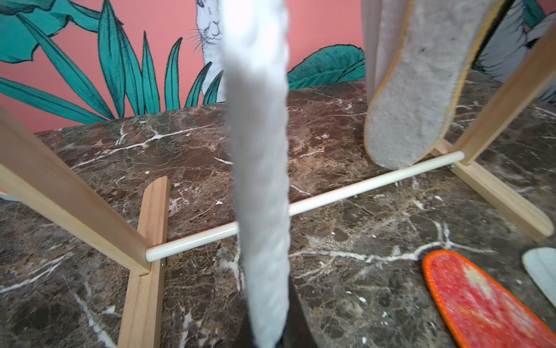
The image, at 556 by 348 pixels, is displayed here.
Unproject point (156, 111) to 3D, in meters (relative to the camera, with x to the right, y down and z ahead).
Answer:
(-0.269, -0.123, 0.451)

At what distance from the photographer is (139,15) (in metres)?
0.339

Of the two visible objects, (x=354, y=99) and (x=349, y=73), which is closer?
(x=354, y=99)

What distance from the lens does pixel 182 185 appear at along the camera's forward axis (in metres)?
0.287

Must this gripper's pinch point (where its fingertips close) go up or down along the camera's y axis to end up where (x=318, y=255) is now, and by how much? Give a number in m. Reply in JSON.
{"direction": "down", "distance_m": 0.039}

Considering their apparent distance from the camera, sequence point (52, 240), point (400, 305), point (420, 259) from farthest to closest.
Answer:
point (52, 240) → point (420, 259) → point (400, 305)

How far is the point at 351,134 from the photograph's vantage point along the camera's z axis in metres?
0.346

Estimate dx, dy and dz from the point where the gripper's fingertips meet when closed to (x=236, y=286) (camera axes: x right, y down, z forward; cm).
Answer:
(-3.7, 6.1, 10.3)

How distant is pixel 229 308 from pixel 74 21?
0.477 m

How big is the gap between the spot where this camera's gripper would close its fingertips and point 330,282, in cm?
13.0

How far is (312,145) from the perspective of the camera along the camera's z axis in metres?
0.330

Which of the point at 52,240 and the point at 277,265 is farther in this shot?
the point at 52,240

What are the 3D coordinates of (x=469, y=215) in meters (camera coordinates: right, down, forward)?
(0.241, 0.053, 0.238)

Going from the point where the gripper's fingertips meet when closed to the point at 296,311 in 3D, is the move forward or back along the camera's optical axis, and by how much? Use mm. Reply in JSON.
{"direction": "back", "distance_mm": 27}

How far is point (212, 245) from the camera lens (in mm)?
227

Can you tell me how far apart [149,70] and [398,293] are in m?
0.518

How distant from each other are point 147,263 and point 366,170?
295 millimetres

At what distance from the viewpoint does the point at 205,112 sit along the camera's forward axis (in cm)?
40.7

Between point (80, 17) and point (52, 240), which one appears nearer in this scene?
point (52, 240)

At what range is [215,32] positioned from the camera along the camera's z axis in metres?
0.384

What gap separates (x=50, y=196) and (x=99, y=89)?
1.292 ft

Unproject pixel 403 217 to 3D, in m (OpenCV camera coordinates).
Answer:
(0.161, 0.056, 0.239)

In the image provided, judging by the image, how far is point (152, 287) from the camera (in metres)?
0.189

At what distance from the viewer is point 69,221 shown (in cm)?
12.6

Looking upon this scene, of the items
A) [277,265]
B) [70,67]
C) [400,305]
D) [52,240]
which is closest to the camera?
[277,265]

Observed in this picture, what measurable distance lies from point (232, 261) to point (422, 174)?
28.4 centimetres

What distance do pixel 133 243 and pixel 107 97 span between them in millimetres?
372
